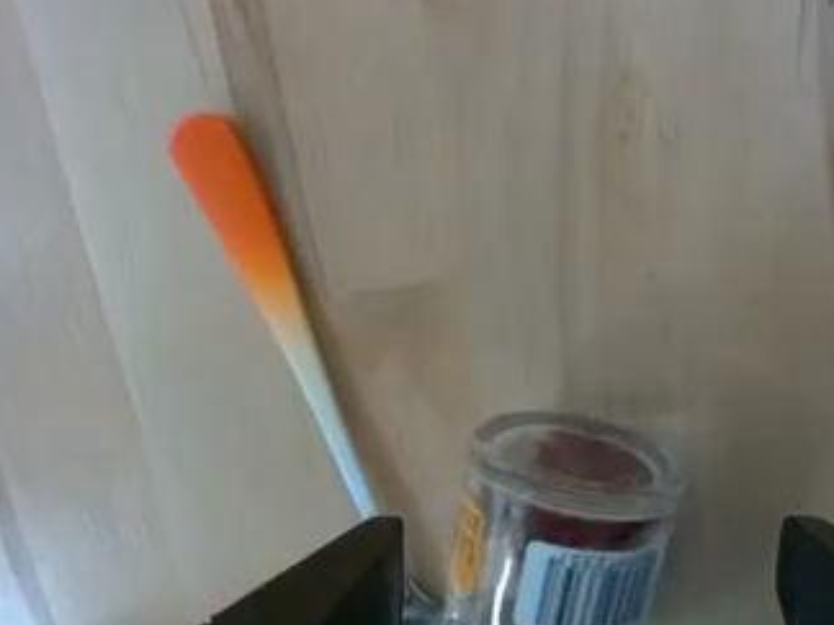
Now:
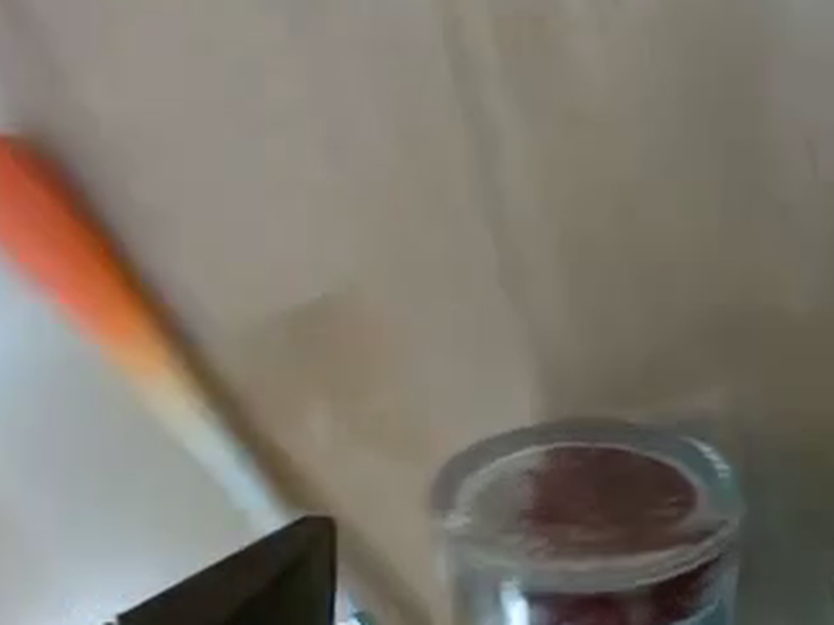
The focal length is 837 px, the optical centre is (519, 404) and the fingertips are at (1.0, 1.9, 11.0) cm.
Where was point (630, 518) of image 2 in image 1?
[606, 478]
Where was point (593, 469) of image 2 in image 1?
[584, 448]
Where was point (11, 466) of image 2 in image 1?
[146, 364]
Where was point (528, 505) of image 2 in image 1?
[535, 458]
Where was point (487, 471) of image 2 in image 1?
[512, 433]
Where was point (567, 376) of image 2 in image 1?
[580, 383]
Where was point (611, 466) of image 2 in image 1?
[597, 449]
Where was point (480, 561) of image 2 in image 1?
[498, 482]
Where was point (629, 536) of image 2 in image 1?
[603, 487]
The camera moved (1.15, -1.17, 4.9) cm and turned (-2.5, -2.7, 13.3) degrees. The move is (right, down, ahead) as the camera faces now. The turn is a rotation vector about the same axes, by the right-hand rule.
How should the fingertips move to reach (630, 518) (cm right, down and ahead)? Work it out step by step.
Same point in image 1: (606, 478)
Lens distortion: small
Corrected for the turn = (606, 478) rotated by (2.5, 2.7, -13.3) degrees = (656, 415)
Shift in y = 415 - 518 = -103 px
Pixels from centre = 415 - 404 = 11 px
Depth = (focal length * move down - pixels from centre * move ahead) / shift = (837 * (-1.17) - 11 * 4.9) / (-103) = (-979.29 - 53.9) / (-103) = -1033.19 / (-103) = 10.0 cm
Right of the camera = (x - centre x) * depth / focal length = (630 - 519) * 10.0 / 837 = 1.3 cm
Down from the camera = (y - centre y) * depth / focal length = (518 - 404) * 10.0 / 837 = 1.4 cm
Offset = (right, down, depth) - fingertips = (1.3, 1.4, 10.0) - (1.0, 1.9, 11.0) = (0.3, -0.5, -1.0) cm
Would closing now pinch that exact spot? yes
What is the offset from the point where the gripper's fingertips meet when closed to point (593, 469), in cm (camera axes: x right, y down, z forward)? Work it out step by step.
Same point in image 1: (584, 448)
Lens distortion: small
Corrected for the turn = (584, 448) rotated by (2.5, 2.7, -13.3) degrees = (628, 391)
Shift in y = 391 - 469 = -78 px
Pixels from centre = 391 - 404 = -13 px
Depth = (focal length * move down - pixels from centre * move ahead) / shift = (837 * (-1.17) - (-13) * 4.9) / (-78) = (-979.29 - (-63.7)) / (-78) = -915.59 / (-78) = 11.7 cm
Right of the camera = (x - centre x) * depth / focal length = (593 - 519) * 11.7 / 837 = 1.0 cm
Down from the camera = (y - centre y) * depth / focal length = (469 - 404) * 11.7 / 837 = 0.9 cm
Offset = (right, down, depth) - fingertips = (1.0, 0.9, 11.7) - (1.0, 1.9, 11.0) = (0.0, -1.0, 0.7) cm
Would closing now pinch that exact spot? maybe
